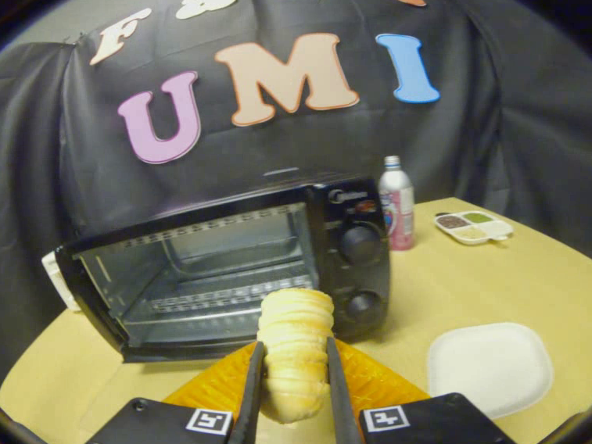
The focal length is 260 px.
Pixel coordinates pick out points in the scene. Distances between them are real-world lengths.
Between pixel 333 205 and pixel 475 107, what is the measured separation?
817 millimetres

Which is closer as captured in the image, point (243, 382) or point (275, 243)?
point (243, 382)

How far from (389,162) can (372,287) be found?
308 mm

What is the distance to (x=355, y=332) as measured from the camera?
0.247 m

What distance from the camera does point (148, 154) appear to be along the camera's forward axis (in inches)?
25.64

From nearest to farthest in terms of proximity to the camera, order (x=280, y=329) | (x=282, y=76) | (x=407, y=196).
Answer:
(x=280, y=329), (x=407, y=196), (x=282, y=76)

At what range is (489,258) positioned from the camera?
0.371 meters

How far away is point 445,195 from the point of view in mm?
716

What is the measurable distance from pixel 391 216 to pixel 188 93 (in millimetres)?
643

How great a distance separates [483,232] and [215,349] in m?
0.537

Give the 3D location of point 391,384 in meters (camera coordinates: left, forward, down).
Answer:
(-0.038, 0.075, 0.072)

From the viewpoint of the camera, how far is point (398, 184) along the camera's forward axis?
434 mm

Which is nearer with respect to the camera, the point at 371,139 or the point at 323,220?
the point at 323,220

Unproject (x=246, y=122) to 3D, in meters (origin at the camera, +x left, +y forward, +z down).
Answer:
(0.129, 0.624, -0.306)

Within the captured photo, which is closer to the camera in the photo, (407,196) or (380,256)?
(380,256)

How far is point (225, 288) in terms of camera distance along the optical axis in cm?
33.7

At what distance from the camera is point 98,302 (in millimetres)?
206

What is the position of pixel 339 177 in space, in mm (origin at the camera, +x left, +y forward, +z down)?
(-36, 211, -43)

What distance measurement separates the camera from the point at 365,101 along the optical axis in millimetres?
613

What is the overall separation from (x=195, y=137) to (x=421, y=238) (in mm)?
640

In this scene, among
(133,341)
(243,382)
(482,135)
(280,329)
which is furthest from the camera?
(482,135)

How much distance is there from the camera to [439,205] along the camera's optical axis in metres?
0.692

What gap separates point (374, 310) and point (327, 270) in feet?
0.224
